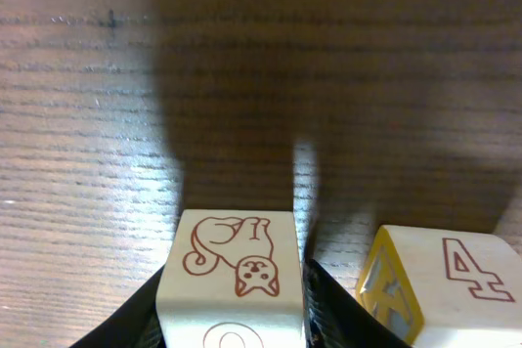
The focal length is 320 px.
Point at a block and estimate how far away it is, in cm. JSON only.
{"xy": [231, 292], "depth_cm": 6.5}
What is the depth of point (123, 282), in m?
0.11
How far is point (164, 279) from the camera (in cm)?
6.8
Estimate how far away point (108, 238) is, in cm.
9.8
